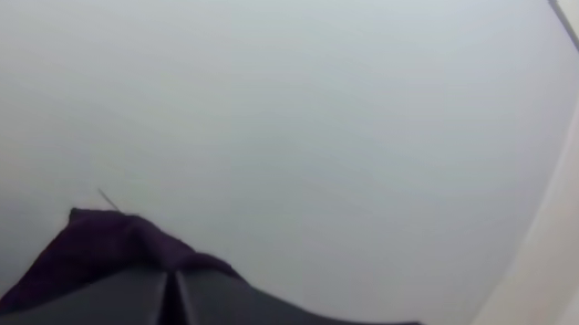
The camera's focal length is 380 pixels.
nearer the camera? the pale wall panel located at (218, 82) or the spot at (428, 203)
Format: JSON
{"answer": "pale wall panel located at (218, 82)"}

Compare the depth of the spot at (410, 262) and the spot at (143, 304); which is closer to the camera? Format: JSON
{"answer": "spot at (143, 304)"}

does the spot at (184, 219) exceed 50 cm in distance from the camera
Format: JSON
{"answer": true}

